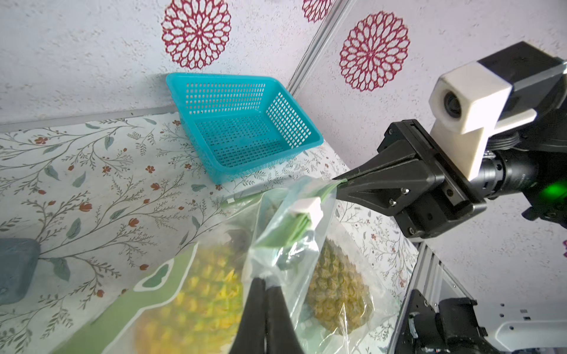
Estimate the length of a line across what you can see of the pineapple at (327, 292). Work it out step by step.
Real size ≈ 10.0 cm
Edge pixels: (308, 304), (359, 273)
Size in pixels = √((359 - 308)² + (304 - 273)²) = 60 px
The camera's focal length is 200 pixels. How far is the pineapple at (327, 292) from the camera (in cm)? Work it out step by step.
Distance = focal length · real size / size in pixels = 200 · 10.0 / 60 = 33.3 cm
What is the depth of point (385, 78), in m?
0.638
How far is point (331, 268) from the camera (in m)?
0.336
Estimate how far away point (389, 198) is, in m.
0.180
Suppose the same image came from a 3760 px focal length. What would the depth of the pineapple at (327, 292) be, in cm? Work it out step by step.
Distance = focal length · real size / size in pixels = 3760 · 10.0 / 60 = 626.7 cm
